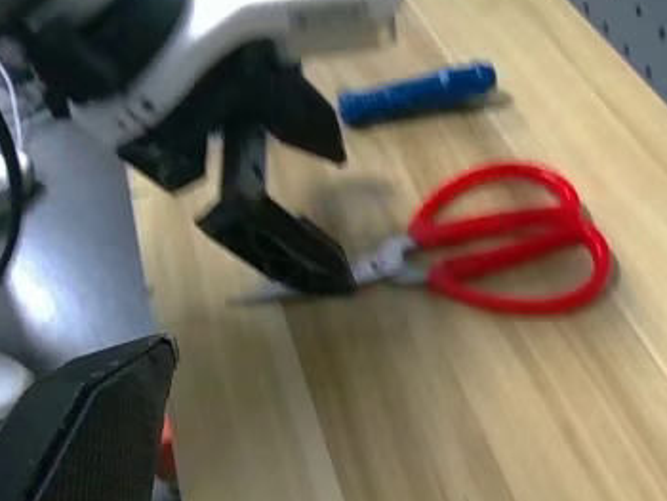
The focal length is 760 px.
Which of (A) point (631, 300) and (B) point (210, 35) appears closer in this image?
(B) point (210, 35)

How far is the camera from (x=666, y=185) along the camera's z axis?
14.21 inches

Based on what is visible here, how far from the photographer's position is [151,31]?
0.237 metres

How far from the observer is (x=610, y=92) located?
1.359 feet

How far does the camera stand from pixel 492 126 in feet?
1.302

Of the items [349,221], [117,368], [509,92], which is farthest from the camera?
[509,92]

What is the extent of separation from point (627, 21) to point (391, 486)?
304mm

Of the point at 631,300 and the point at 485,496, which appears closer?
the point at 485,496

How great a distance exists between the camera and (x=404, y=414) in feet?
0.926

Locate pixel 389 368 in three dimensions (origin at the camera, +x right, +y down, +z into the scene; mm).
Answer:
(22, 47, 297)

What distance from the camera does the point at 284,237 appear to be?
0.282m

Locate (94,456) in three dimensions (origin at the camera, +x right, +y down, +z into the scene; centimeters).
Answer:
(-2.4, 2.1, 7.7)

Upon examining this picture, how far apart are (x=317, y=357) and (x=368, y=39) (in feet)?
0.415

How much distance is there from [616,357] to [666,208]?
95 millimetres

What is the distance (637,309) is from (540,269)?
44mm

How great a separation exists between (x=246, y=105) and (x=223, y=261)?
0.094 m

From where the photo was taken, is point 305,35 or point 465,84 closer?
point 305,35

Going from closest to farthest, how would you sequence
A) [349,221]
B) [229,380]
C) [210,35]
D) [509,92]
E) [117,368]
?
[117,368] → [210,35] → [229,380] → [349,221] → [509,92]

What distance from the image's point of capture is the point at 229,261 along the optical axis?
0.339 meters

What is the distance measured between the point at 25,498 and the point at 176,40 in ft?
0.638

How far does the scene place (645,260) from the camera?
1.078ft

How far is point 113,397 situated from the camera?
0.083 meters

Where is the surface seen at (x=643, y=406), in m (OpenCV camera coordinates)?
(0.119, 0.060, 0.280)
